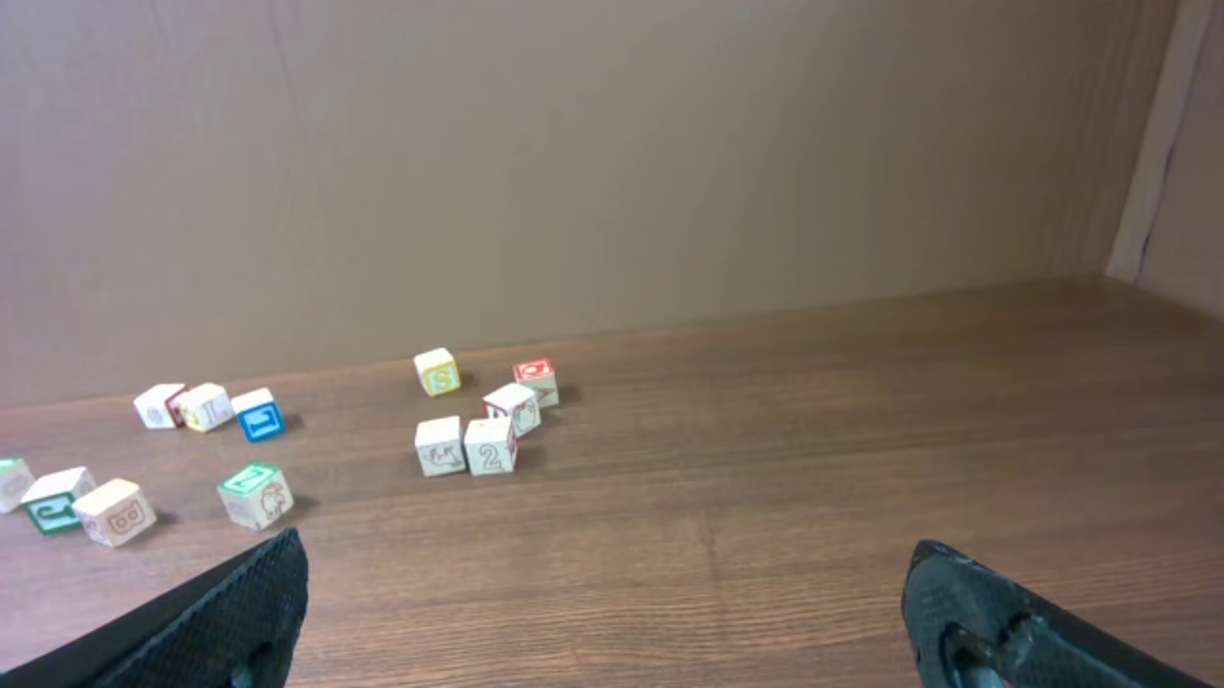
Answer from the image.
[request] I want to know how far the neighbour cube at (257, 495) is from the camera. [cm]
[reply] The neighbour cube at (257, 495) sits about 40.7cm away.
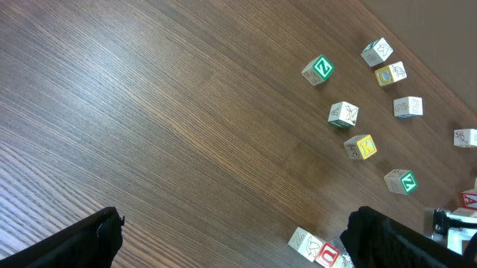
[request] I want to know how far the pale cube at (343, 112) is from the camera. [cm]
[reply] The pale cube at (343, 112) sits about 36.3cm away.
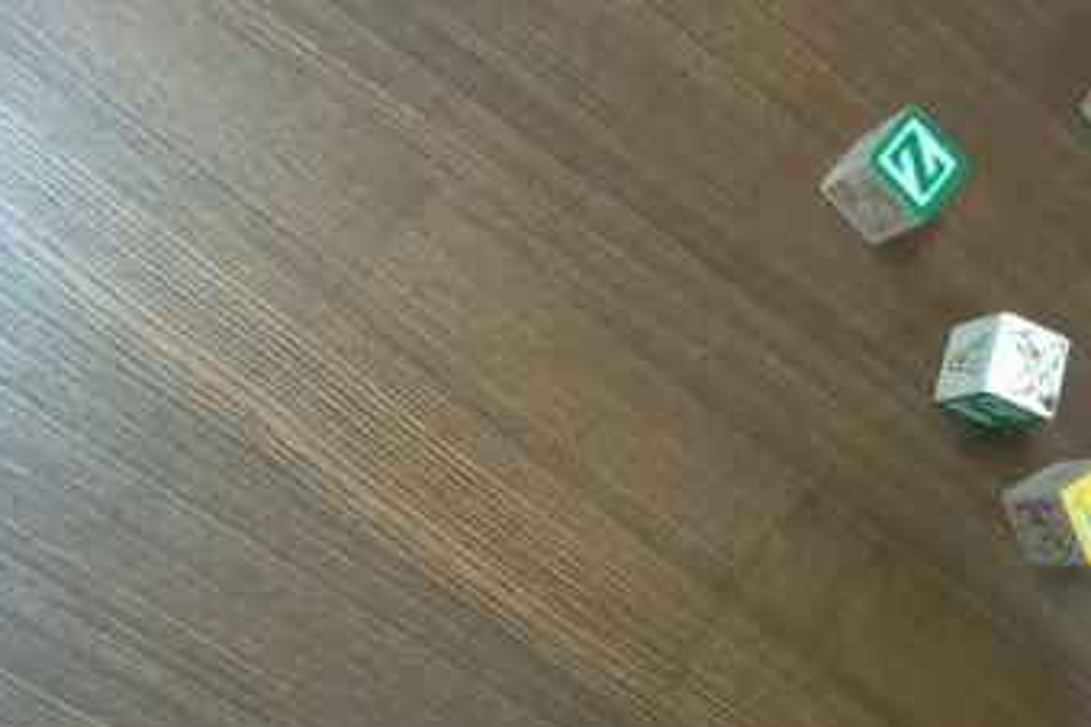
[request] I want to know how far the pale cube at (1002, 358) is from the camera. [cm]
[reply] The pale cube at (1002, 358) sits about 35.8cm away.
